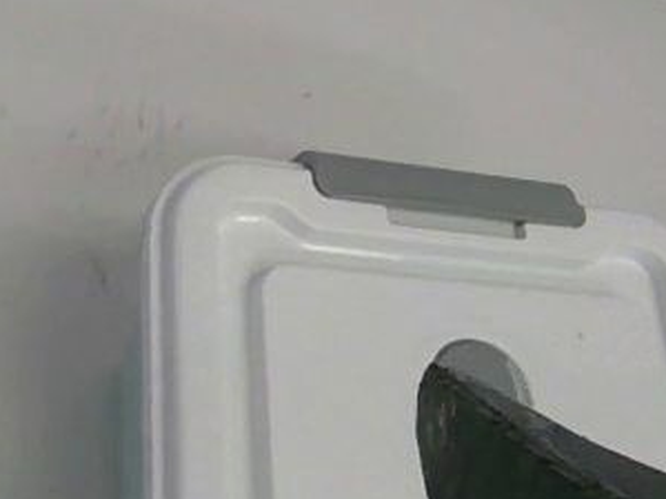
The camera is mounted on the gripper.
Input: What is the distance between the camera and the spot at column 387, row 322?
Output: It's about 12.8 in away.
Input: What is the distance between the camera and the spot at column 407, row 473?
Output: It's about 12.0 in away.
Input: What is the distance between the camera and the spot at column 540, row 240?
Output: It's about 14.4 in away.
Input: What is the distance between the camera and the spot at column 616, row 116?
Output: It's about 25.1 in away.
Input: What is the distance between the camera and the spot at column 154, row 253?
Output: It's about 11.9 in away.
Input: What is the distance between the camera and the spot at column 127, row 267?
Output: It's about 17.9 in away.
